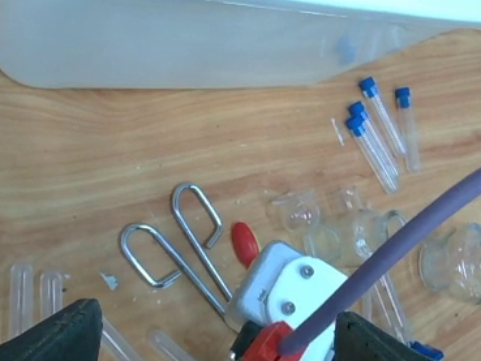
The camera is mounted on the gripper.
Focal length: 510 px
Operator: Getting the blue lid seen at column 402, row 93 to the white bin seen at column 77, row 11 means moving it which way on screen, right or left?
Robot: left
Operator: depth check: moving the white bin seen at column 77, row 11 to the blue lid, does it go closer to the camera or farther from it?
Robot: farther
